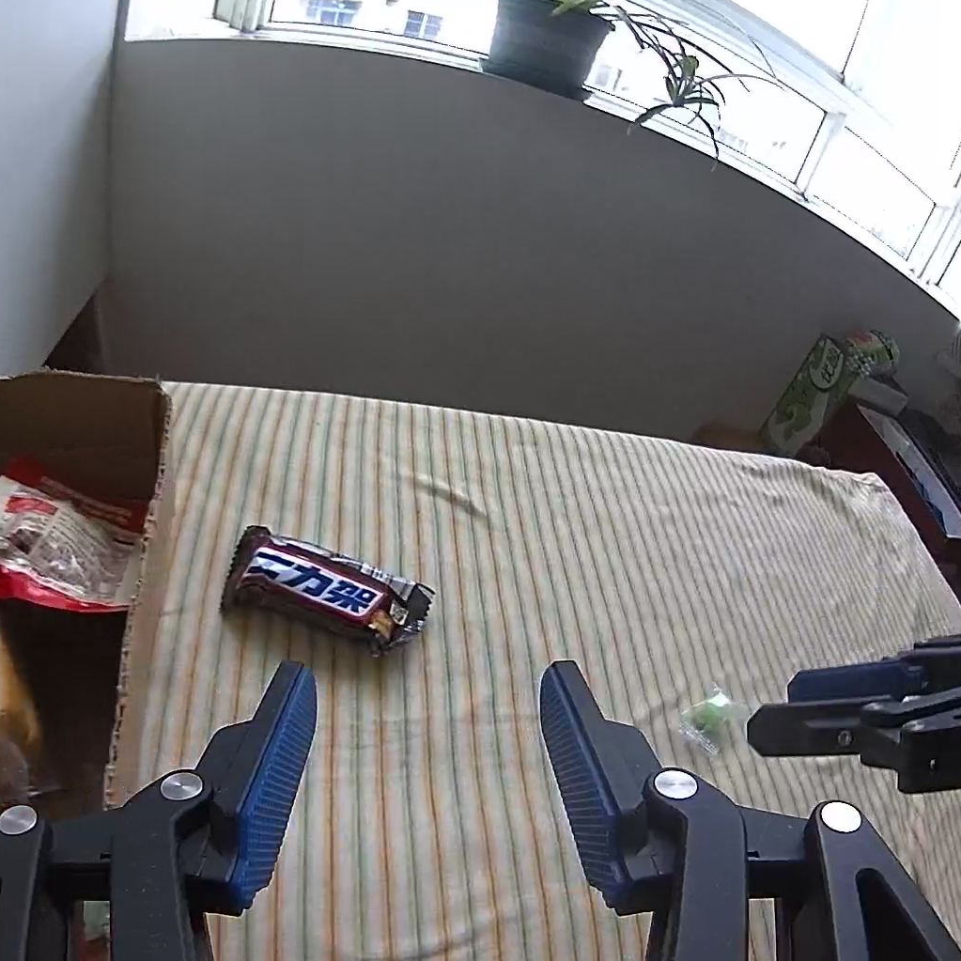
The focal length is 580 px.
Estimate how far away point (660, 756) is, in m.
0.23
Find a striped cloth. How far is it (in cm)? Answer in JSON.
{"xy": [431, 959], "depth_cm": 15.2}
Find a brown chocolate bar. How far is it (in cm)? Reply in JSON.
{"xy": [353, 598], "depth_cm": 22.6}
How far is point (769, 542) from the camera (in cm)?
34.5
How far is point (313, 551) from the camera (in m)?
0.23
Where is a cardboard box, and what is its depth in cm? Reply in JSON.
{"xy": [76, 674], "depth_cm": 18.6}
